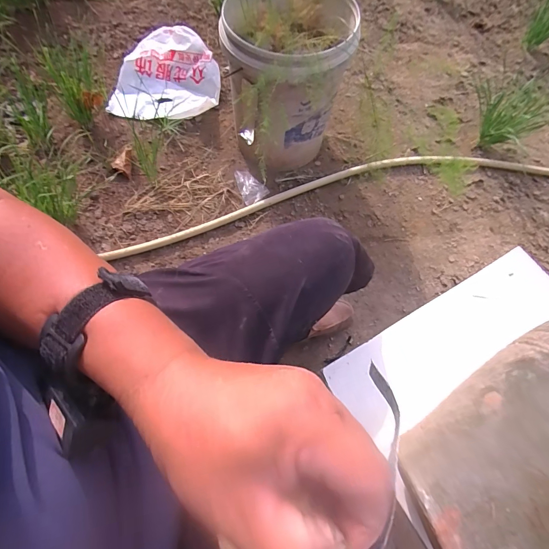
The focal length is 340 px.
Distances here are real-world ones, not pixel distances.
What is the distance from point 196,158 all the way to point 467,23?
1.121 m

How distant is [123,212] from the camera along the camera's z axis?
2.936ft

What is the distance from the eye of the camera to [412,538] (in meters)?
0.673

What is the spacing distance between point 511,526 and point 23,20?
1.740 metres

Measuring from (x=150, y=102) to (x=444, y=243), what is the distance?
96.0 cm

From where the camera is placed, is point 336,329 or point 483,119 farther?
point 483,119

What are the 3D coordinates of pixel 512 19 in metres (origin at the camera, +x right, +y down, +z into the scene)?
(0.859, -0.925, 1.263)

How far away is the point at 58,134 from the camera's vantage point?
0.991 metres

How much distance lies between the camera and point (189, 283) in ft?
1.184

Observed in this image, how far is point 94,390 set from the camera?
8.45 inches

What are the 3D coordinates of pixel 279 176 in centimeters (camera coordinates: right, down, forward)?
(1.1, -28.3, 97.3)

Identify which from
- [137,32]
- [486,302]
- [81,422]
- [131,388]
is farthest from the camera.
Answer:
[137,32]

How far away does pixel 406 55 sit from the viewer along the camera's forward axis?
1.182 metres

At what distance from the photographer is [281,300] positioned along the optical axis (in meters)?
0.353

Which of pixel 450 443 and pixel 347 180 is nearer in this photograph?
pixel 450 443

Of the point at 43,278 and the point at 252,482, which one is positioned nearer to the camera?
the point at 252,482

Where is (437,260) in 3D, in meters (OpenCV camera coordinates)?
(0.427, -0.036, 0.916)

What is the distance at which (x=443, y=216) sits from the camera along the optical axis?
0.965m

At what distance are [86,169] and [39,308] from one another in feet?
2.906

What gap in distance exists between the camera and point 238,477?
145 millimetres

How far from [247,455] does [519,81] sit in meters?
1.465

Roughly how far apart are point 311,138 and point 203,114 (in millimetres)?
377

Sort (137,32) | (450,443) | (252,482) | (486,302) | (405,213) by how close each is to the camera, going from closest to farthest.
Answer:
1. (252,482)
2. (450,443)
3. (486,302)
4. (405,213)
5. (137,32)
